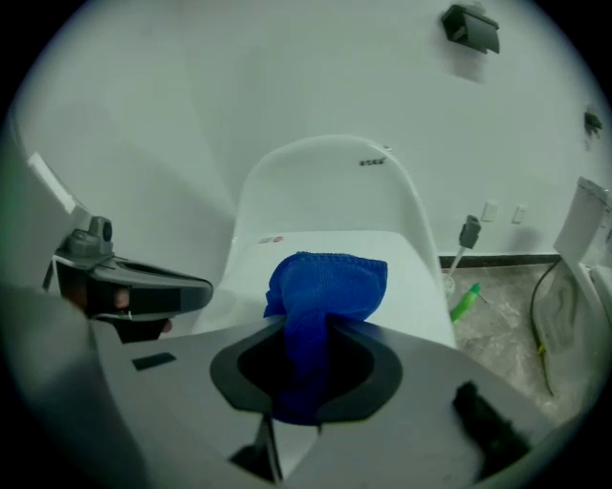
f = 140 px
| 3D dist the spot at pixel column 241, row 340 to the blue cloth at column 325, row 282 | 5.9 centimetres |
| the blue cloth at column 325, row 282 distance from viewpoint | 9.1 centimetres |
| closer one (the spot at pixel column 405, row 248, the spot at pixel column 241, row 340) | The spot at pixel column 241, row 340 |
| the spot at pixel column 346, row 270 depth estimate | 10.0 centimetres |
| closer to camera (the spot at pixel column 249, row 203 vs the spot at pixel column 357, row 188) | The spot at pixel column 357, row 188 |
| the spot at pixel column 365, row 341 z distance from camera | 6.2 centimetres |
